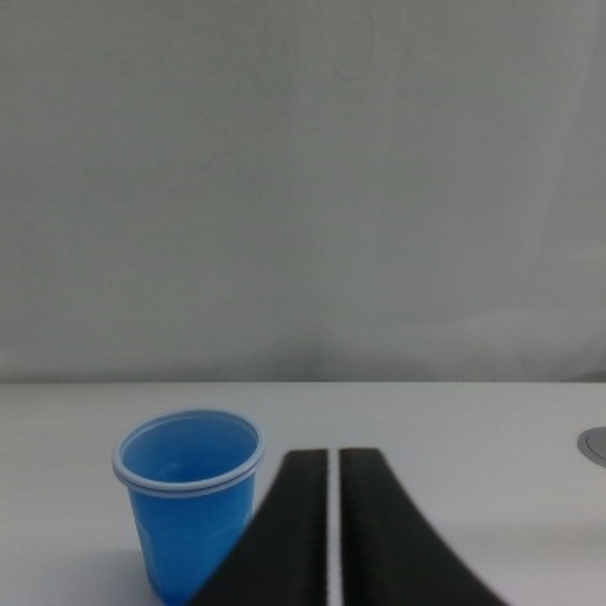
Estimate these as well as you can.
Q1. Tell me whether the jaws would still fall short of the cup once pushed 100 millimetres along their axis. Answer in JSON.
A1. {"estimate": true}

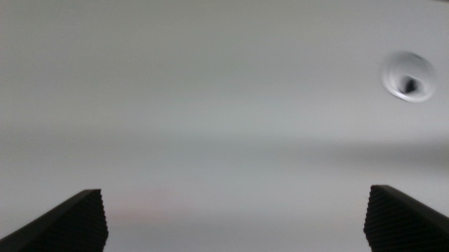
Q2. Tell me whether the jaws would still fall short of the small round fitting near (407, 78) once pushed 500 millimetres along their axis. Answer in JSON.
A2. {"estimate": false}

